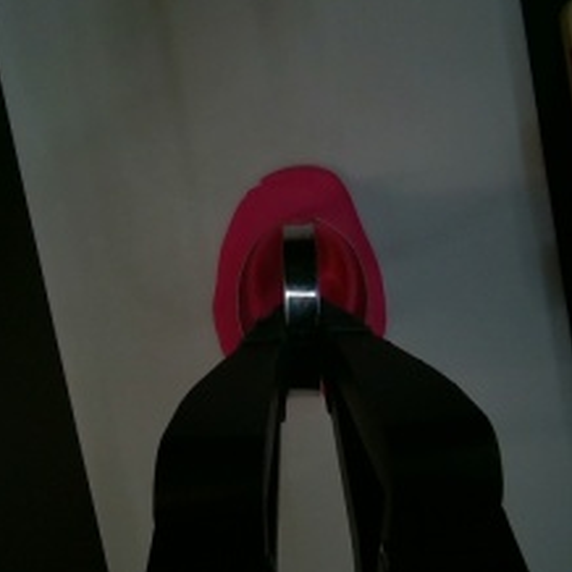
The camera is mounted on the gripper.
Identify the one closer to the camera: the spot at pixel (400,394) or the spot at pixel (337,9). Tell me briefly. The nearer one is the spot at pixel (400,394).
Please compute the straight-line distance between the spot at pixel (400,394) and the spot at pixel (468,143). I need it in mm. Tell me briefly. That's roughly 153 millimeters.
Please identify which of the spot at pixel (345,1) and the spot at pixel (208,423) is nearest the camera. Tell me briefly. The spot at pixel (208,423) sits closer.
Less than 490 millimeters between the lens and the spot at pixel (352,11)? Yes.
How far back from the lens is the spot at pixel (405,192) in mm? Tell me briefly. It's about 205 millimeters away.
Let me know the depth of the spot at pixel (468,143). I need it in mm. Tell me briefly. 203 millimeters from the camera.
